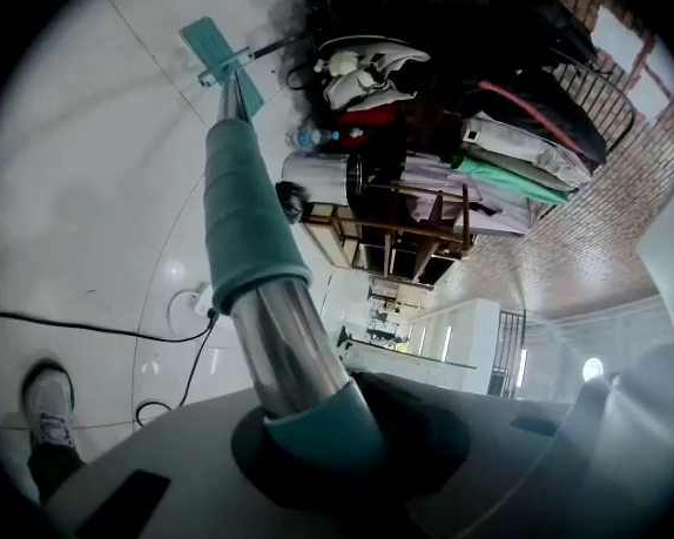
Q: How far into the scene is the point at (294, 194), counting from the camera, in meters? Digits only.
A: 0.637
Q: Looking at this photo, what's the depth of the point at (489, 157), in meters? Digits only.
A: 0.453
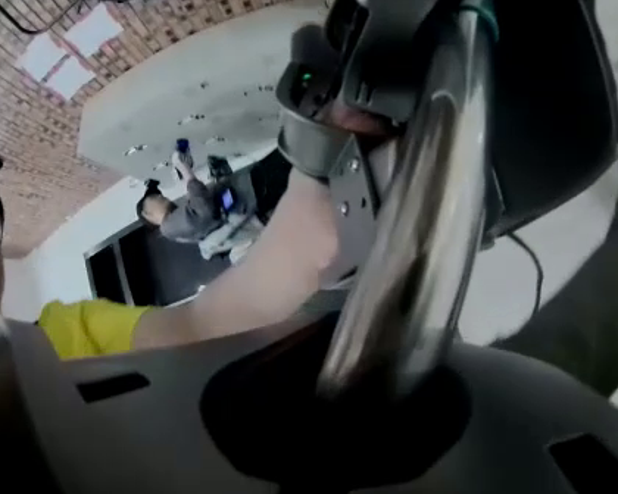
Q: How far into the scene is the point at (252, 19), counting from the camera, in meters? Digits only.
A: 0.809
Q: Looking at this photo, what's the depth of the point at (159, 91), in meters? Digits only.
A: 0.893
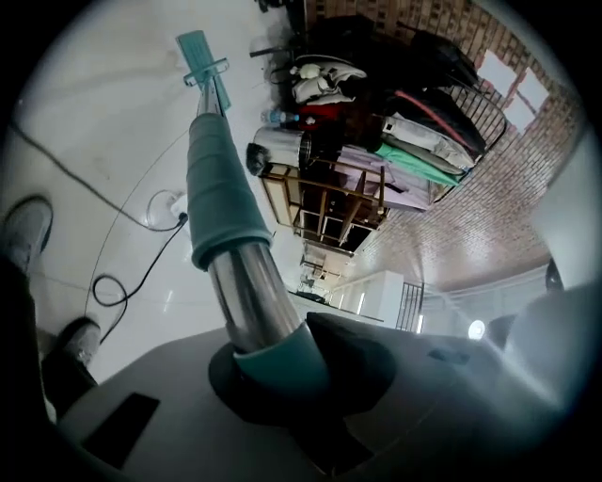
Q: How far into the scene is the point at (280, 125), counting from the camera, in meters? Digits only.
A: 0.715
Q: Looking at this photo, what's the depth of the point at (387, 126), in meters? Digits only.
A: 0.536
